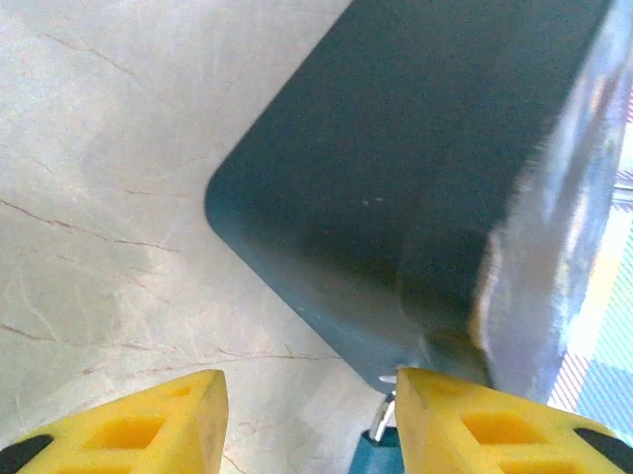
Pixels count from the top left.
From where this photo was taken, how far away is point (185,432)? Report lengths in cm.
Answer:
Its depth is about 6.4 cm.
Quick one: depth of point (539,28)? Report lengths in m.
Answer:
Maybe 0.083 m.
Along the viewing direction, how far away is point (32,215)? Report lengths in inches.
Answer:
Roughly 3.1 in from the viewpoint.
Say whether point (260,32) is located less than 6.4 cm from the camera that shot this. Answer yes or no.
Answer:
No.
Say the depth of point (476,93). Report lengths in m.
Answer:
About 0.079 m.
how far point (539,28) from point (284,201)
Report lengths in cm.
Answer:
They're about 6.3 cm apart.
